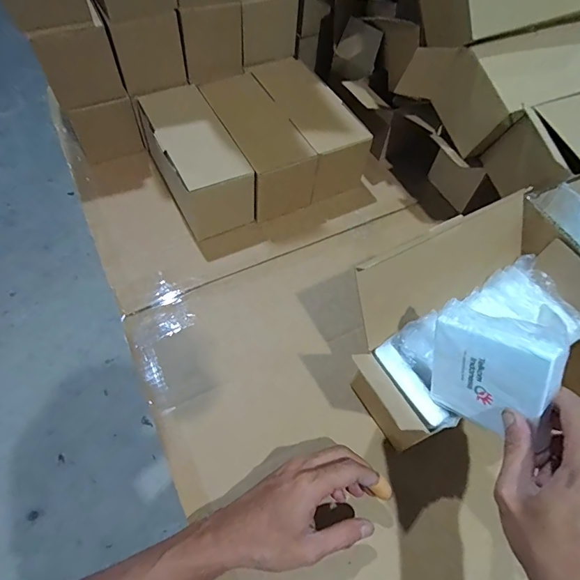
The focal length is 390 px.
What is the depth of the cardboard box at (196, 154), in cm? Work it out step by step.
Endpoints: (163, 90), (236, 228)
True span ≈ 23.7 cm
Span in the image = √((236 - 163)² + (228 - 90)²) = 156 px
Depth = focal length · true span / span in the image = 390 · 23.7 / 156 = 59.2 cm
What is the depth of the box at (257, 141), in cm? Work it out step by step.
Endpoints: (237, 75), (295, 211)
True span ≈ 22.8 cm
Span in the image = √((295 - 237)² + (211 - 75)²) = 148 px
Depth = focal length · true span / span in the image = 390 · 22.8 / 148 = 60.1 cm
